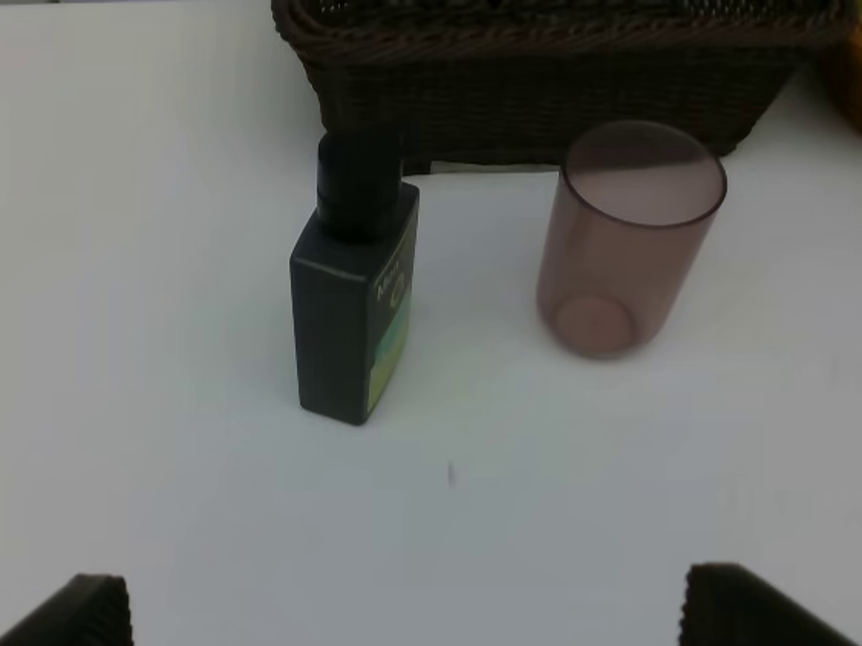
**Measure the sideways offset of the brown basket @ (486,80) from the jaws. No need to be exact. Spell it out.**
right by two inches

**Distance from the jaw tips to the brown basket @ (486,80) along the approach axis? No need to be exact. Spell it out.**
fifteen inches

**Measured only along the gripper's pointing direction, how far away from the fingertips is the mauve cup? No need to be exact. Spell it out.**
twelve inches

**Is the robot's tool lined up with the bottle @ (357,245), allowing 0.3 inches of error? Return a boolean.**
false

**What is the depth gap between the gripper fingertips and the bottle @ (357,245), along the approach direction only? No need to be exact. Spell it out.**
nine inches

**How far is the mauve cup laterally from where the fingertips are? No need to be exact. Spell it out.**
right by five inches

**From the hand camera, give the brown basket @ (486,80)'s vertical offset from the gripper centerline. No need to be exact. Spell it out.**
up by one inch

